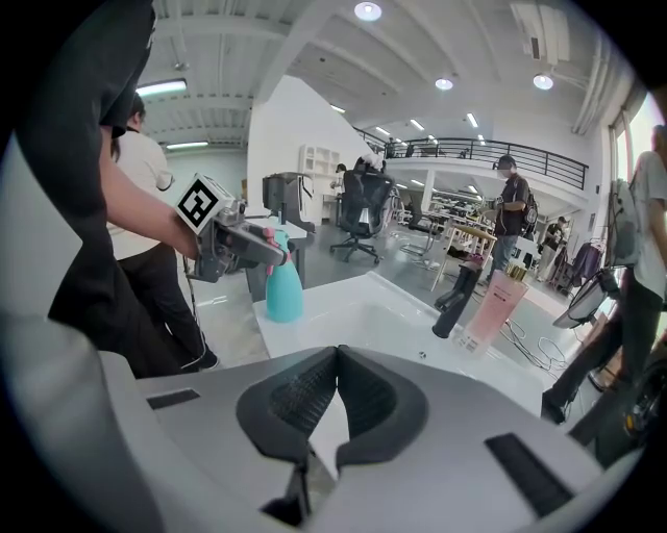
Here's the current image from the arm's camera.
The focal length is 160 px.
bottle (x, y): (282, 286)
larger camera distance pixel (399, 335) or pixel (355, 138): Pixel (355, 138).
